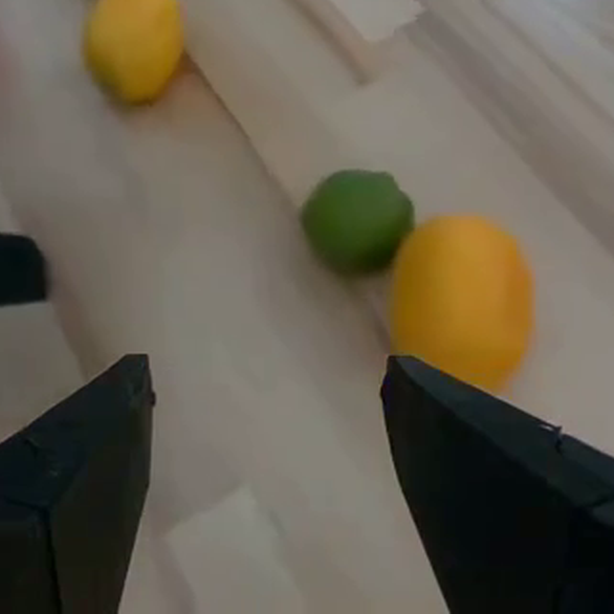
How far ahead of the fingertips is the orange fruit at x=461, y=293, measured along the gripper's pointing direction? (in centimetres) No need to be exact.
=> 13 cm
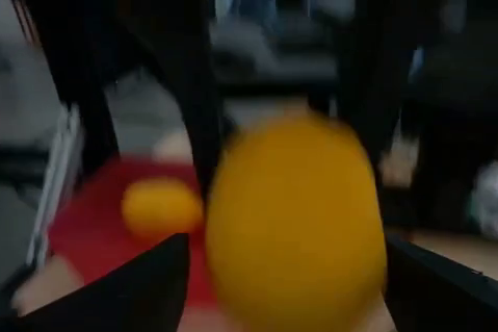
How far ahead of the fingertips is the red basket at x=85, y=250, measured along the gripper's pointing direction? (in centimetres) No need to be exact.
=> 12 cm
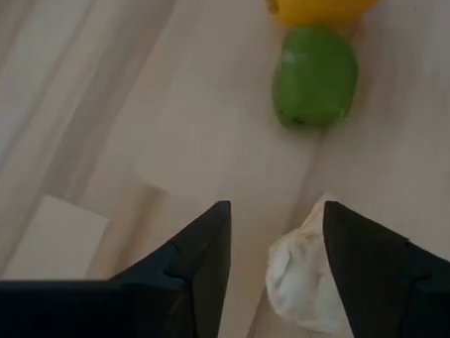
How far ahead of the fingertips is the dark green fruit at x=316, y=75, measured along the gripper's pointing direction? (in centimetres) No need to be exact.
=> 6 cm
